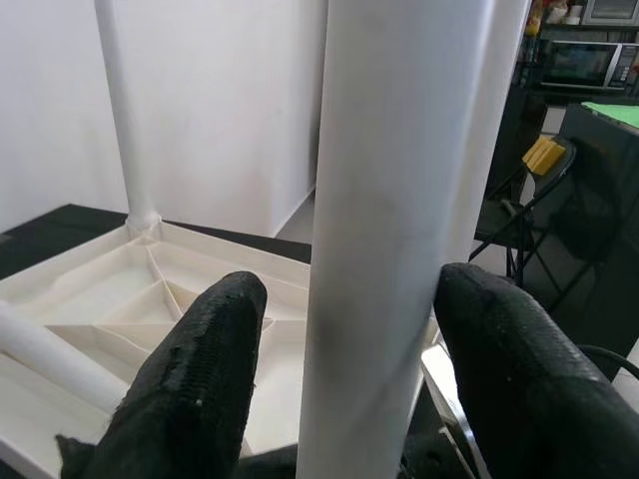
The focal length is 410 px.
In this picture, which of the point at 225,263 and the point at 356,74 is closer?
the point at 356,74

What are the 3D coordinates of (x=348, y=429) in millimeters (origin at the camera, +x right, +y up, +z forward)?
(6, -47, 99)

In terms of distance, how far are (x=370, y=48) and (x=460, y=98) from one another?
0.020 meters

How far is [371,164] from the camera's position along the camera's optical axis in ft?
0.262

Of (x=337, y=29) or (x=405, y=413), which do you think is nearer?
(x=337, y=29)

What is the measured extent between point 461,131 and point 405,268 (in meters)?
0.030

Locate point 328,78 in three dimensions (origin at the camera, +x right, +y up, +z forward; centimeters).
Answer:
(0.1, 3.2, 8.1)

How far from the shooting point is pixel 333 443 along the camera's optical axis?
0.101 metres

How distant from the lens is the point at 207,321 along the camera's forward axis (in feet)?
0.246

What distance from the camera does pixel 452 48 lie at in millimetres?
73

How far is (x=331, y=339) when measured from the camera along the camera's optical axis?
9.5cm

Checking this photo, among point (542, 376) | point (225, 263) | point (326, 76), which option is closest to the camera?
point (542, 376)

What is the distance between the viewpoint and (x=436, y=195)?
0.268 feet

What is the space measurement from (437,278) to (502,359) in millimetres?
28

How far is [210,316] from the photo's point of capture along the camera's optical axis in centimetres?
7.7

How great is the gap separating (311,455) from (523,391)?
6.5 centimetres

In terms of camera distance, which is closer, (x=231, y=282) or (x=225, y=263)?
(x=231, y=282)

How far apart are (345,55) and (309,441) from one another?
9.4cm

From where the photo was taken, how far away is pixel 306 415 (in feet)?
0.361

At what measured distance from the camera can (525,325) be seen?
6.8 centimetres

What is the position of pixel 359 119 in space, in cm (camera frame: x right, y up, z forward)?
(0.7, 2.3, 7.9)

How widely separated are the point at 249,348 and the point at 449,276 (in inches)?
1.88

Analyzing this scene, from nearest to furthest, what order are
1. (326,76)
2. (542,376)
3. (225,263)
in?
1. (542,376)
2. (326,76)
3. (225,263)
